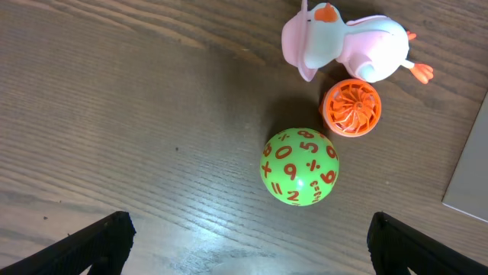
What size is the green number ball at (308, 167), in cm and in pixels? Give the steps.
True span ≈ 6.1 cm
Edges: (260, 167), (338, 167)
Span in pixels = 338 - 260 = 78 px
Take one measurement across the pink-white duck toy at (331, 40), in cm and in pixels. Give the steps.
True span ≈ 10.0 cm
Edges: (282, 39), (408, 43)
Span in pixels = √((408 - 282)² + (43 - 39)²) = 126 px
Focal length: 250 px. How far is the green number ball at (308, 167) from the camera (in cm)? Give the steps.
Distance from the camera = focal length · true span / span in pixels = 250 · 6.1 / 78 = 19.6 cm
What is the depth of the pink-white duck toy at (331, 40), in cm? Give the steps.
Distance from the camera = focal length · true span / span in pixels = 250 · 10.0 / 126 = 19.8 cm
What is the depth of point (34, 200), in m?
0.25
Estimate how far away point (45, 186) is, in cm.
25.3
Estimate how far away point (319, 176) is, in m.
0.18
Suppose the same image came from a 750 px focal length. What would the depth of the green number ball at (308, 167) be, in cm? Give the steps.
Distance from the camera = focal length · true span / span in pixels = 750 · 6.1 / 78 = 58.7 cm
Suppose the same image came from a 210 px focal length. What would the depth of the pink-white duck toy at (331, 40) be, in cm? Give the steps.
Distance from the camera = focal length · true span / span in pixels = 210 · 10.0 / 126 = 16.7 cm
